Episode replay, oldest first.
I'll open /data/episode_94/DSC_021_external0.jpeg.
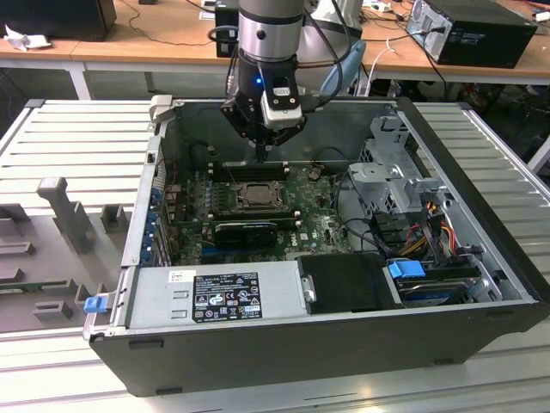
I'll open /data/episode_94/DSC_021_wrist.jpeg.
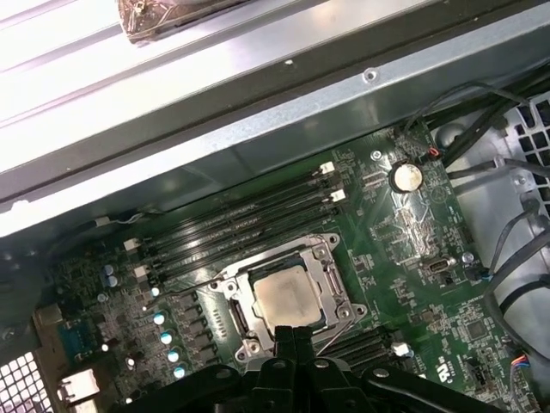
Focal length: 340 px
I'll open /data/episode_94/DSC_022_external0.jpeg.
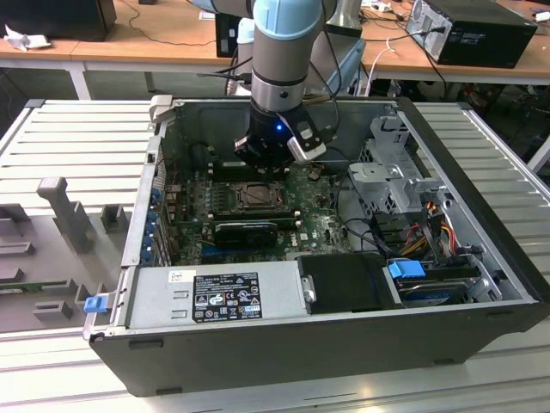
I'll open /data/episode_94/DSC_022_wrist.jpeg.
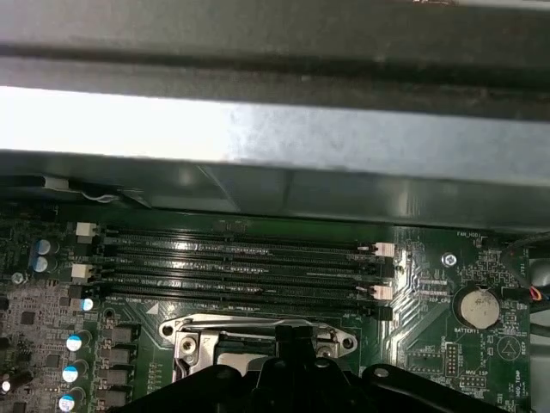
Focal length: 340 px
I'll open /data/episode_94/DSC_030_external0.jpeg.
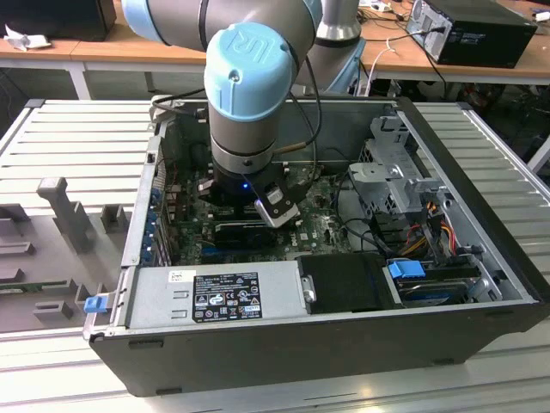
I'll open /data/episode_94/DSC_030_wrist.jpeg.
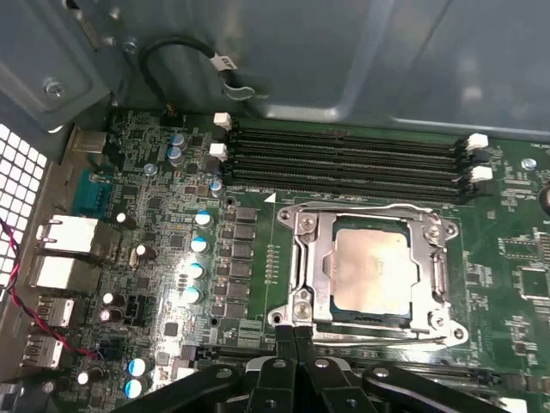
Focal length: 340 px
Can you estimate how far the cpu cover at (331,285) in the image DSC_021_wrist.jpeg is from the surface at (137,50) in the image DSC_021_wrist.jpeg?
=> approximately 9.6 in
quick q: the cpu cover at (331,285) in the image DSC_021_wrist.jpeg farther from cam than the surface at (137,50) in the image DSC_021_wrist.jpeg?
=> no
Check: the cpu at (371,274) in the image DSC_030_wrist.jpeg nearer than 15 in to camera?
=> yes
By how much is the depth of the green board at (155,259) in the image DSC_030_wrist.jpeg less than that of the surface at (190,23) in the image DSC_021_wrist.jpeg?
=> 3.7 in
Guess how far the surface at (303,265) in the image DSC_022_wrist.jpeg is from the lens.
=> approximately 7.1 in
